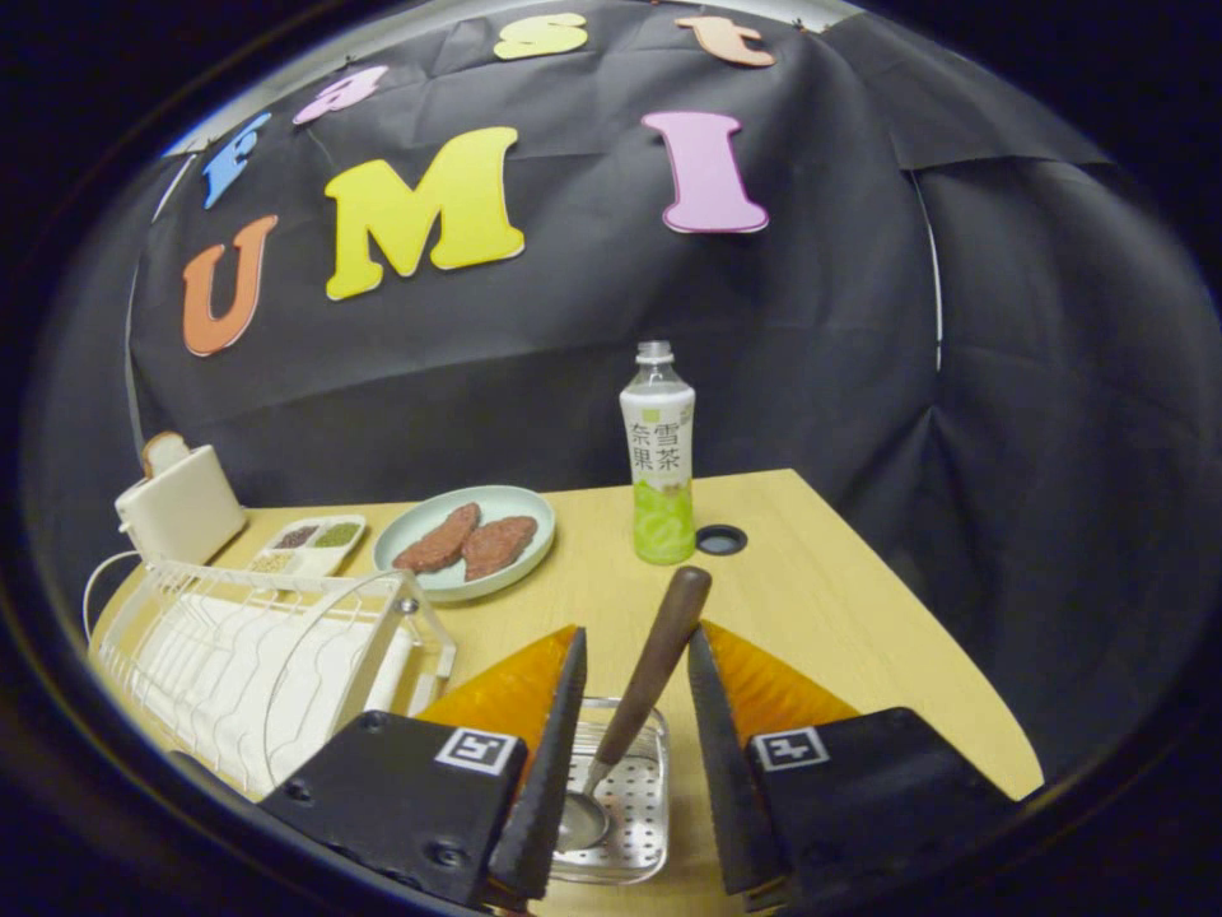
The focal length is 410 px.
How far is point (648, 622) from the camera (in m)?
0.30
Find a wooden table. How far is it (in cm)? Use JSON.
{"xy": [833, 611], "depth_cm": 28.1}
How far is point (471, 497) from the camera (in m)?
0.49
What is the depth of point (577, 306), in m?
0.53
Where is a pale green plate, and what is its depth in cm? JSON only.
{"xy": [456, 589], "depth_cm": 30.4}
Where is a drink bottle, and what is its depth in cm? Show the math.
Location: (658, 459)
Edges: (629, 453), (693, 453)
Span in pixels = 693 - 629 = 64 px
Real span ≈ 5.0 cm
Distance = focal length * real span / span in pixels = 410 * 5.0 / 64 = 32.0 cm
